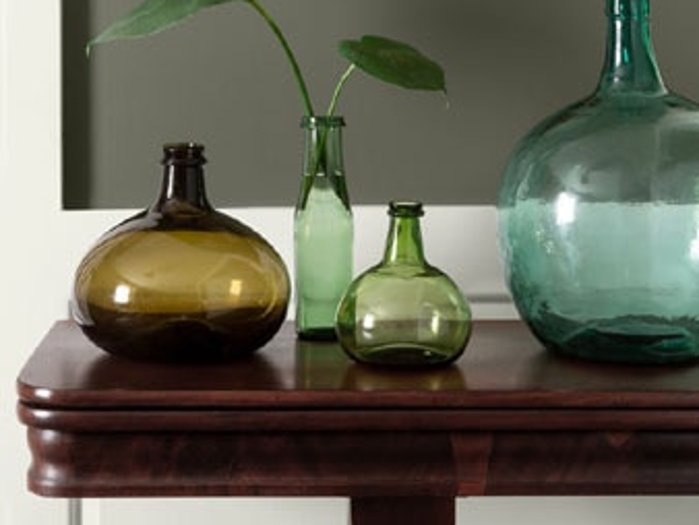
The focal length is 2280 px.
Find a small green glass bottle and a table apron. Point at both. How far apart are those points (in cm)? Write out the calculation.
Small green glass bottle: pixel (404, 302), depth ~ 250.9 cm
Table apron: pixel (400, 464), depth ~ 245.8 cm
Gap in the image plane ~ 16.8 cm
Depth gap = 250.9 - 245.8 = 5.1 cm
Distance = sqrt(gap in the image plane**2 + depth gap**2) = sqrt(16.8**2 + 5.1**2) = 17.6 cm
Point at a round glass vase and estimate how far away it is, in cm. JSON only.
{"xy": [635, 213], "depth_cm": 255.3}
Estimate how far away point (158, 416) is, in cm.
243.2
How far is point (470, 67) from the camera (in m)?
2.902
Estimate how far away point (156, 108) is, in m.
2.888
